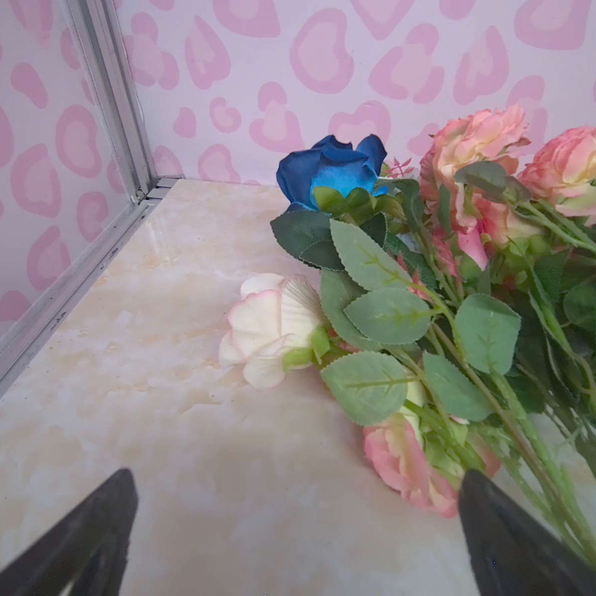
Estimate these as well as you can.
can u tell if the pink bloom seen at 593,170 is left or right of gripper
Right

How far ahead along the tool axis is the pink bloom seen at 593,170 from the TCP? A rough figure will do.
16cm

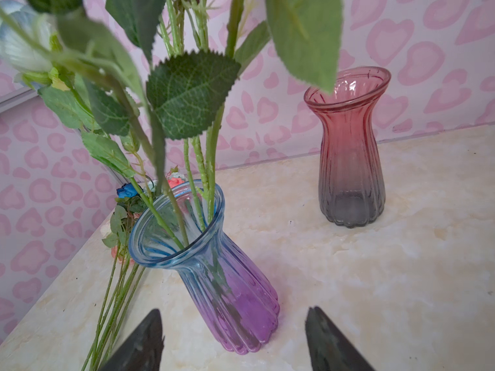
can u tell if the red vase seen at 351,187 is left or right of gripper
Right

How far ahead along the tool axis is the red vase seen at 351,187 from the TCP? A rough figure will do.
24cm

